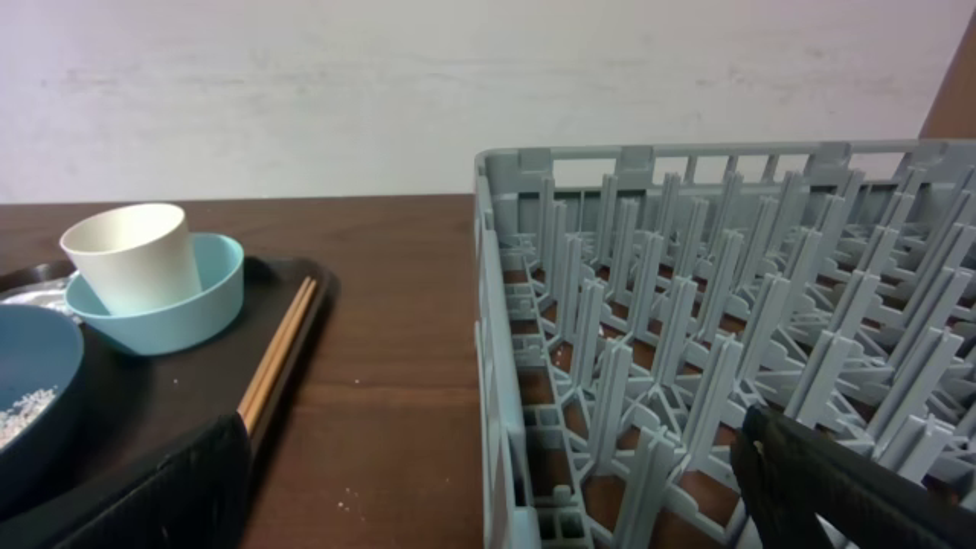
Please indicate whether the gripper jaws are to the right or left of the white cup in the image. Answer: right
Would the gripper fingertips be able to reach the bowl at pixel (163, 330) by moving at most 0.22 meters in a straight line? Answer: no
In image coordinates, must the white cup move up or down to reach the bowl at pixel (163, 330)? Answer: down
